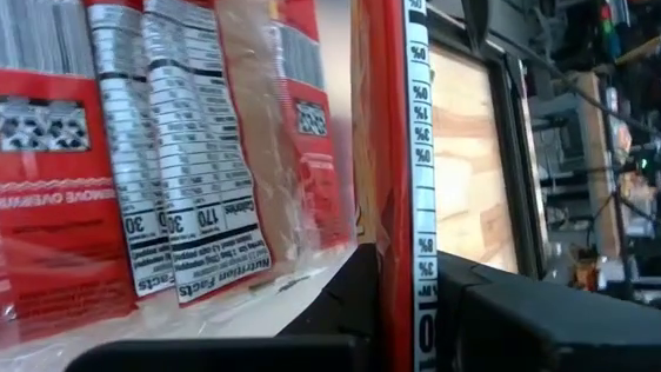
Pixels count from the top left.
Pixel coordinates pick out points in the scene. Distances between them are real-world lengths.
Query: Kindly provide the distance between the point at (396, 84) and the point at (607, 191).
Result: ~85.8 inches
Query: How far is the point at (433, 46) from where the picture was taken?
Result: ~15.6 inches
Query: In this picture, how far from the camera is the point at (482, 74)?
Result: ~19.7 inches
